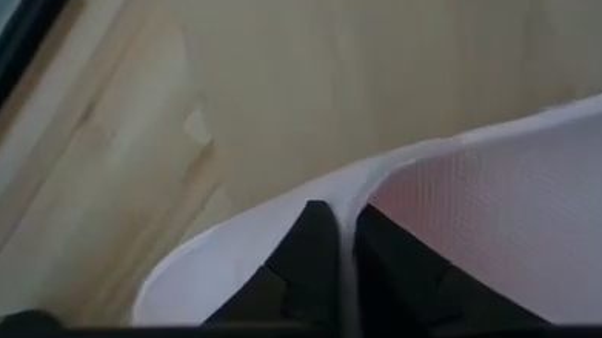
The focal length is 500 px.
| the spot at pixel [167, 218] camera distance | 352 mm |
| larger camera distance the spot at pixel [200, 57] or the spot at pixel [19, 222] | the spot at pixel [19, 222] |
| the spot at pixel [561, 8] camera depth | 150 mm |
